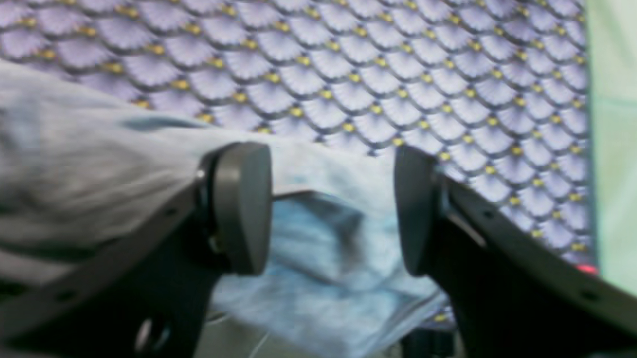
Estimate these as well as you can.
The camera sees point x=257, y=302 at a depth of 17.6 centimetres.
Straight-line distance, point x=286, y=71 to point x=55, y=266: 18.3 centimetres.
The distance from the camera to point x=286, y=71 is 22.5 centimetres.
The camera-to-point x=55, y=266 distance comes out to 17.7 centimetres.
